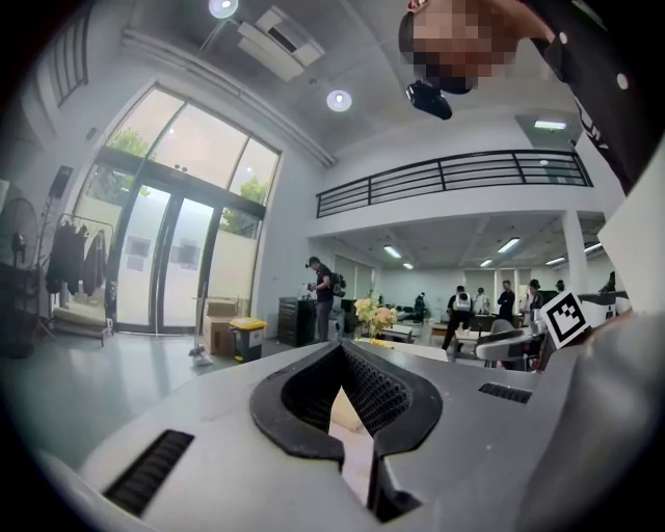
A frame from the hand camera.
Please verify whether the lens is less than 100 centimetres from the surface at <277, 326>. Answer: no
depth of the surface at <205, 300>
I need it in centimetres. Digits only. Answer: 216.2
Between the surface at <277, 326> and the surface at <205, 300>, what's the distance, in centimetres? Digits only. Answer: 135.8
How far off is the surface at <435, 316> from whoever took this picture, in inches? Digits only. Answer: 215.7
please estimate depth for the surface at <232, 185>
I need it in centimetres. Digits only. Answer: 259.7
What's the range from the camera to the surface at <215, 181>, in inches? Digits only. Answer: 91.2
